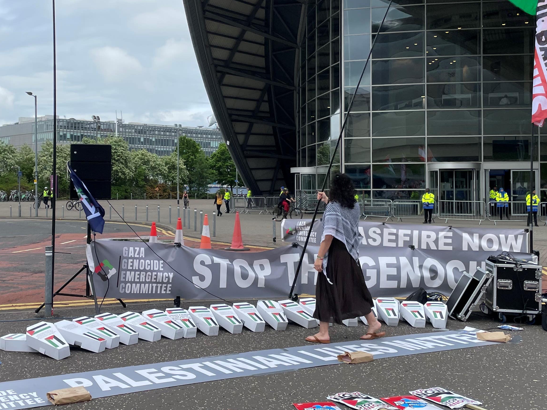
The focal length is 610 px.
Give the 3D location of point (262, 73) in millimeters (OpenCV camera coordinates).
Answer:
(-863, -9915, 45552)

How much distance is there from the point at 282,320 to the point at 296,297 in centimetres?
117

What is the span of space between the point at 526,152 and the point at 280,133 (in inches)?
1004

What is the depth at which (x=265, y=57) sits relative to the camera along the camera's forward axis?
146 feet

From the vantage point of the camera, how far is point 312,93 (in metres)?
36.5

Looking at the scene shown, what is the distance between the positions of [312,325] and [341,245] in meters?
1.27

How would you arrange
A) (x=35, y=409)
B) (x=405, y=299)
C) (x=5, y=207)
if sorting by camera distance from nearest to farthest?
(x=35, y=409) → (x=405, y=299) → (x=5, y=207)

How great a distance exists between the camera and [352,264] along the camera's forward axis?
23.0ft

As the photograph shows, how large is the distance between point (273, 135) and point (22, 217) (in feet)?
77.8

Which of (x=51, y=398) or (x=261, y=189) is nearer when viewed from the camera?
(x=51, y=398)

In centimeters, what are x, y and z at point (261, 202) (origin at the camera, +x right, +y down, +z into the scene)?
(-85, -16, 4179)

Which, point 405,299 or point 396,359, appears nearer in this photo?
point 396,359

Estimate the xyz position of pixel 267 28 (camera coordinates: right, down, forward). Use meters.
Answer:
(-0.42, -12.11, 41.34)

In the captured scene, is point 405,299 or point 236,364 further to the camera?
point 405,299

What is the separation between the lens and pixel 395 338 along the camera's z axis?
23.6 feet

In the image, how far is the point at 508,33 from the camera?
2885 cm

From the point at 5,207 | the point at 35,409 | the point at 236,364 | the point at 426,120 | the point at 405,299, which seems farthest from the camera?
the point at 5,207

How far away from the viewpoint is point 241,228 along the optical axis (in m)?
24.4

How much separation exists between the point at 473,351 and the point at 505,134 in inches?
970

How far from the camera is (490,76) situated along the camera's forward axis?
95.5 feet

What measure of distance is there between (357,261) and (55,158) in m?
4.10

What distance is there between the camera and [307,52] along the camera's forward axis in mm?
37183

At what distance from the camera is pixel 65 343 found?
6081 mm
